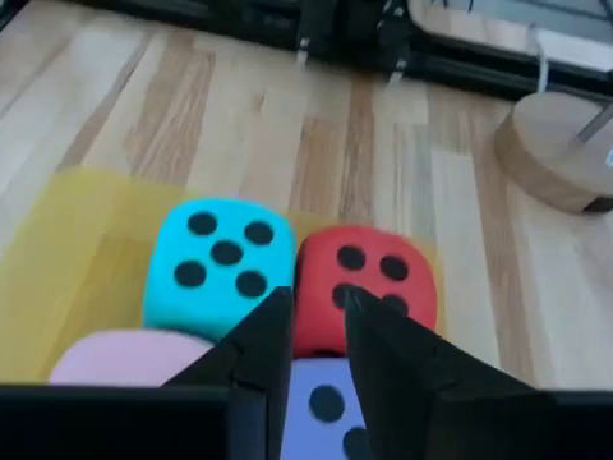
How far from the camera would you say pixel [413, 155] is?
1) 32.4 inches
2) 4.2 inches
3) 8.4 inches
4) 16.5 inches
4)

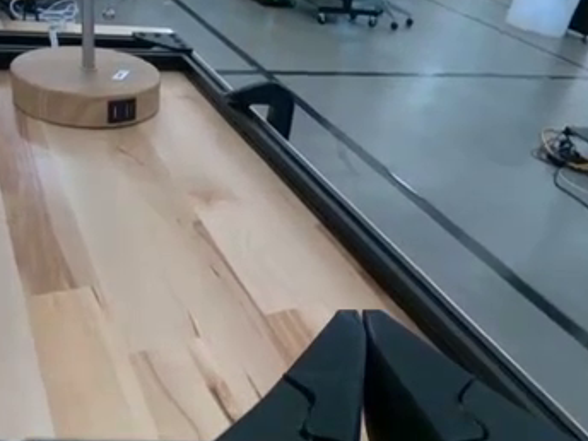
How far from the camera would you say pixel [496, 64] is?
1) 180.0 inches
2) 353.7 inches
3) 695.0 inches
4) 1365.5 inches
1)

